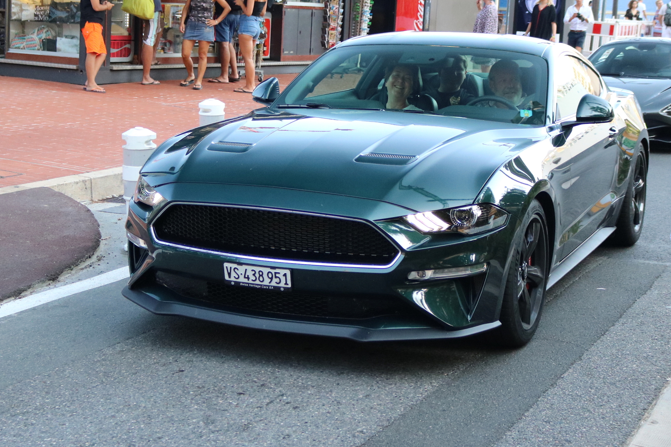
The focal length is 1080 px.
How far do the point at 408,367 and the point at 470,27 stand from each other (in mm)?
30040

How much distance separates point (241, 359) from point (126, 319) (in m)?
0.90

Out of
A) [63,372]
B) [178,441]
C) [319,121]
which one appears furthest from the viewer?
[319,121]

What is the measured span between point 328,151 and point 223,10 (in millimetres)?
12368

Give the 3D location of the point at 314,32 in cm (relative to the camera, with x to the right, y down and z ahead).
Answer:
(-41, -378, 2112)

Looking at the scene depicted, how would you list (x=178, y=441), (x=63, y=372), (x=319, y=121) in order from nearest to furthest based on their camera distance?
(x=178, y=441) → (x=63, y=372) → (x=319, y=121)

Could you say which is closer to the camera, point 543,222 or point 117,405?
point 117,405

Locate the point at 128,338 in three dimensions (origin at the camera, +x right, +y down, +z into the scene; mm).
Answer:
(-987, 550, 5143)

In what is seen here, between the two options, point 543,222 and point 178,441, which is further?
point 543,222

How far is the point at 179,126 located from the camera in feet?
39.6

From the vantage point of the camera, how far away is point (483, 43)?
6.23 m

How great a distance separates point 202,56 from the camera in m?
16.3

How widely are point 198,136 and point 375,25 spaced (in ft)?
62.9

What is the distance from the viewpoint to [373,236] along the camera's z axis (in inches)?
177

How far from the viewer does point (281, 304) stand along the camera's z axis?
4634 mm

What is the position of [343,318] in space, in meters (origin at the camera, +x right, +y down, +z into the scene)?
(0.03, 0.40, 4.60)

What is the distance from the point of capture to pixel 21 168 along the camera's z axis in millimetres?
9048

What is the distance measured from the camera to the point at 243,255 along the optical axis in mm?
4599

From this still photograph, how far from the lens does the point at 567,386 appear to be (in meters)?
4.74

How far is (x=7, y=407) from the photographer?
13.9 feet

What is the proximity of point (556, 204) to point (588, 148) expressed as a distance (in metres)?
0.94

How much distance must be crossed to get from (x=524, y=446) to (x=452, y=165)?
1.35m

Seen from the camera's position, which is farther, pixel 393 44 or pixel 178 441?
pixel 393 44
